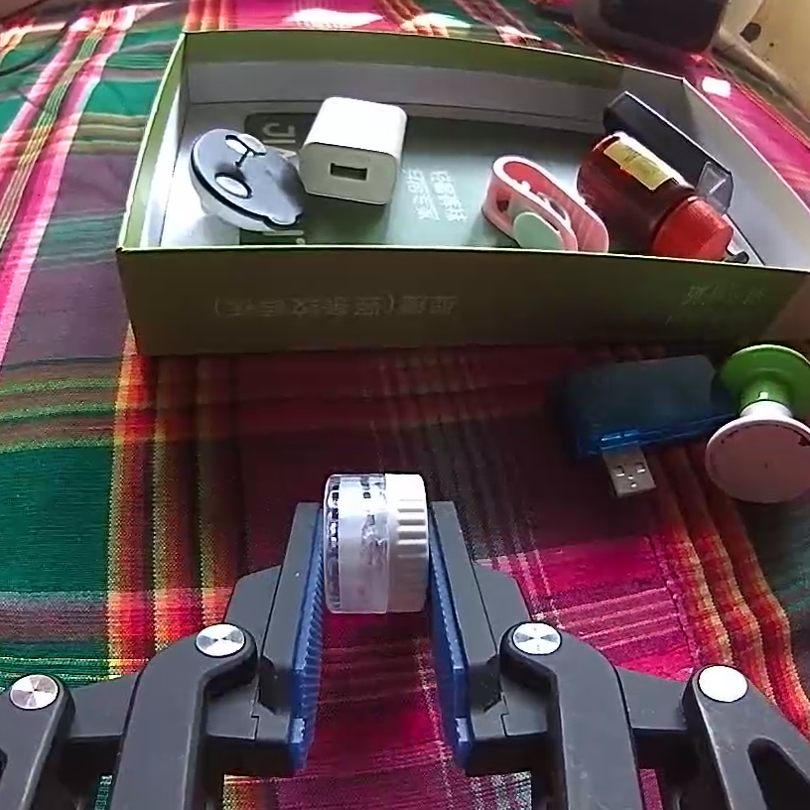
(1) The white charger — how wide is it in reality?
Solution: 3 centimetres
